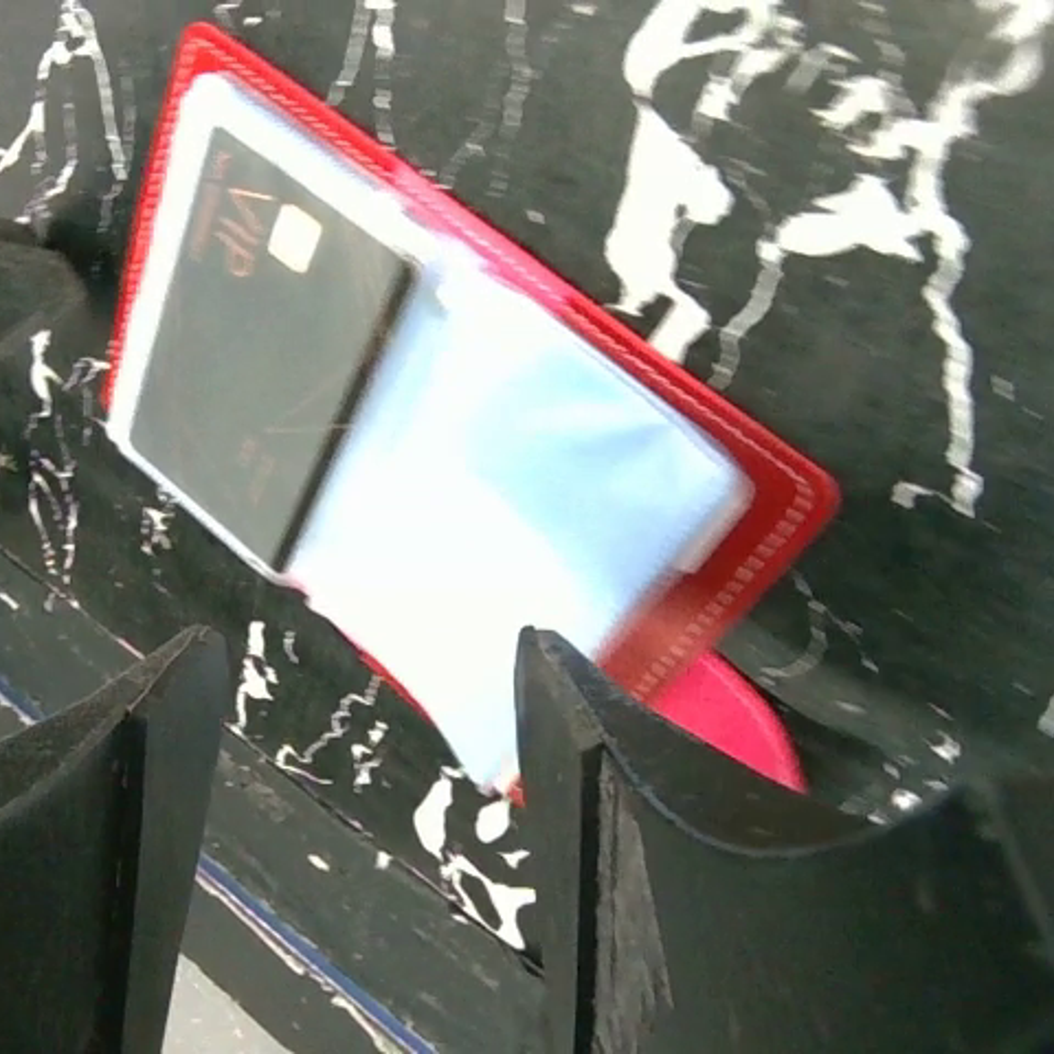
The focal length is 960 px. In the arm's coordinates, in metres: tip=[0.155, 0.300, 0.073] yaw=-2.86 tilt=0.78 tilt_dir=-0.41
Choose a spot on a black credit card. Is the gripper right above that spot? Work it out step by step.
Black credit card: pixel (286, 290)
Spot straight below the gripper: (517, 549)
Error right in the image ≈ -0.054 m
Error up in the image ≈ 0.045 m
Image right, in the arm's axes = (cos(yaw), sin(yaw)) = (cos(-2.86), sin(-2.86)) = (-0.961, -0.278)
Image up, in the arm's axes = (-sin(yaw), cos(yaw)) = (0.278, -0.961)
Move = error right × image right + error up × image up = -0.054 × (-0.961, -0.278) + 0.045 × (0.278, -0.961) = (0.064, -0.028) m
New position = tip + move = (0.155, 0.300) + (0.064, -0.028) = (0.219, 0.272) m
Length of the move = √(0.064² + (-0.028)²) = 0.070 m
Lined up (within 0.02 m)? 0.070 ≥ 0.02, so no
